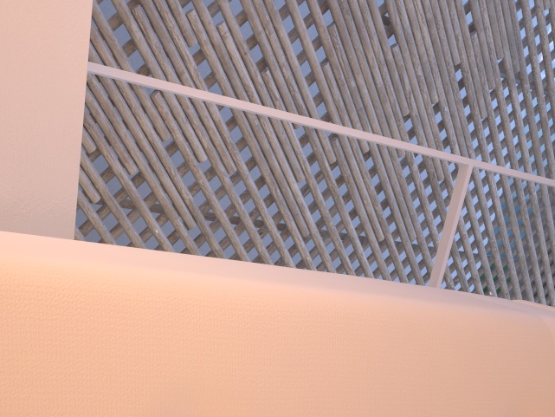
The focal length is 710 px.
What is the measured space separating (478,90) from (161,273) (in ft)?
10.7

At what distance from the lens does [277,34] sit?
2.80 m

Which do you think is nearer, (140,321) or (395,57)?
(140,321)

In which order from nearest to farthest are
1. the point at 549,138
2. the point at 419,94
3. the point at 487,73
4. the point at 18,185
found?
the point at 18,185, the point at 419,94, the point at 487,73, the point at 549,138

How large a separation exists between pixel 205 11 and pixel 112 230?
715mm

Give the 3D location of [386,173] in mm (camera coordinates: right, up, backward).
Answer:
(441, 119, -3200)

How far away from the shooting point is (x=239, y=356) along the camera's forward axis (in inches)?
14.1

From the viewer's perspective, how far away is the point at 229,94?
2.69 m

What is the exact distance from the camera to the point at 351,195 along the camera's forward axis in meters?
3.10

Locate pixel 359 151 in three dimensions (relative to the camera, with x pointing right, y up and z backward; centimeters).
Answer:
(32, 20, -308)

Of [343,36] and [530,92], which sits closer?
[343,36]

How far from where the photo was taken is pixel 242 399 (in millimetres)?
353

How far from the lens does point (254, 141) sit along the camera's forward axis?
2.76m

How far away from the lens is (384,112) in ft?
10.3

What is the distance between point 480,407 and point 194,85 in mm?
2248

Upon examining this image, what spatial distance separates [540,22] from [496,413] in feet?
11.3

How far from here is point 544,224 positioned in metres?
4.05

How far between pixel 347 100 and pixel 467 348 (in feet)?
8.55

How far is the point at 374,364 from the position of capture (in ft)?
1.33

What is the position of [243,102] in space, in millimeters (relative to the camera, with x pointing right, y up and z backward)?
(-39, 107, -889)

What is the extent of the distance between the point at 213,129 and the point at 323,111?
1.87 meters

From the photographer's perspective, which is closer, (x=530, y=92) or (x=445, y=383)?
(x=445, y=383)

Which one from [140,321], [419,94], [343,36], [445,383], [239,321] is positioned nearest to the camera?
[140,321]
